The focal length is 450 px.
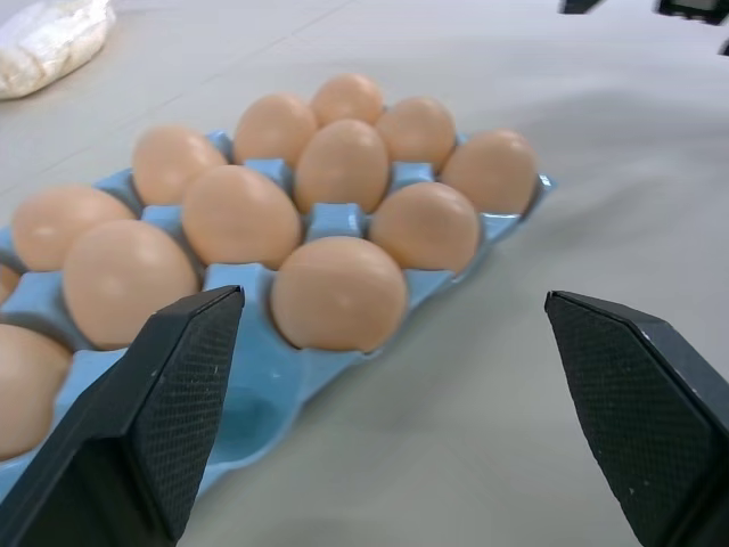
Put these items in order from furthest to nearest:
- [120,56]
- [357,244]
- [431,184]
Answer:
[120,56] > [431,184] > [357,244]

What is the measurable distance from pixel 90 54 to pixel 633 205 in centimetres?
42.7

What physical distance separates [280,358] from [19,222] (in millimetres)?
106

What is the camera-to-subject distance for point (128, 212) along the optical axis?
0.175 metres

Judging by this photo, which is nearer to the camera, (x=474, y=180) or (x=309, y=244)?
(x=309, y=244)

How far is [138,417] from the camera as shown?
5.7 cm

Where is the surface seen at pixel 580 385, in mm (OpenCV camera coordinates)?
(43, 22, 88)

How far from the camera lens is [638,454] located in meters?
0.070

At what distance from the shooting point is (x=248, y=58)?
39.6 centimetres

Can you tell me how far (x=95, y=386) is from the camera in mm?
62

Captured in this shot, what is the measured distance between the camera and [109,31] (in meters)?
0.446

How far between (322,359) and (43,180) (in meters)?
0.251

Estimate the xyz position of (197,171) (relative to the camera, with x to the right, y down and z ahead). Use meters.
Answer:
(-0.069, -0.043, 0.187)

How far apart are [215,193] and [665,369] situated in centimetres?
14.1

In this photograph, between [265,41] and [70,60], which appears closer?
[70,60]

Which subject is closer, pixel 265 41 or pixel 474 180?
pixel 474 180

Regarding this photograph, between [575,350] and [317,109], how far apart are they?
17.8cm

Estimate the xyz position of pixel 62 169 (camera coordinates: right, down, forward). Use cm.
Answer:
(-19.3, -6.8, 28.4)

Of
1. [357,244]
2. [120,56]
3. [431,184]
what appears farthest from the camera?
[120,56]

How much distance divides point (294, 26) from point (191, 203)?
36.6 centimetres

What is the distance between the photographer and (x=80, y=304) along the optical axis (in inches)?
5.44

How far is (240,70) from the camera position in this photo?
1.243ft

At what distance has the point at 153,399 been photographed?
0.060 metres
